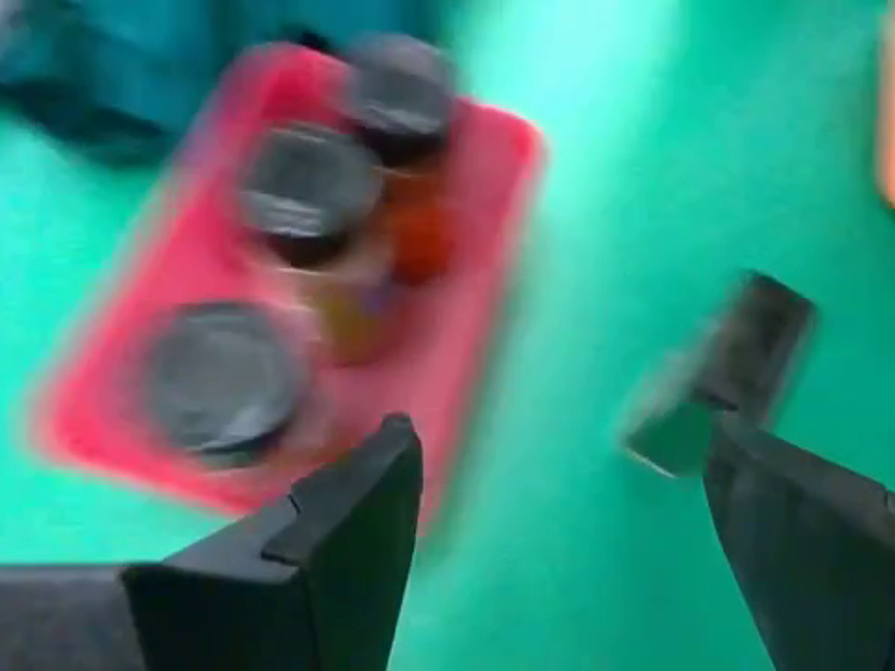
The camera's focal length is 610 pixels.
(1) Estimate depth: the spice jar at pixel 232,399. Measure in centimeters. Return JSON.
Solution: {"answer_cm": 15.6}
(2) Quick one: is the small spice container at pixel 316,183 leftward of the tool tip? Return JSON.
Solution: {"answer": true}
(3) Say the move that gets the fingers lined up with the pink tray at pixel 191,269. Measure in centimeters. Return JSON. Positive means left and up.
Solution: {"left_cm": 13.6, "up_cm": 0.0}
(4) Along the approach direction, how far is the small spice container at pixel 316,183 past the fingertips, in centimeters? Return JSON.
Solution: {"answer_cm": 9.2}
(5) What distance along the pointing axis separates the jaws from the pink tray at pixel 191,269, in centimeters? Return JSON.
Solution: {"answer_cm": 13.9}
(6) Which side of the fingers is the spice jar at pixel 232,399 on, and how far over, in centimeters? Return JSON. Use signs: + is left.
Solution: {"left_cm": 8.1}
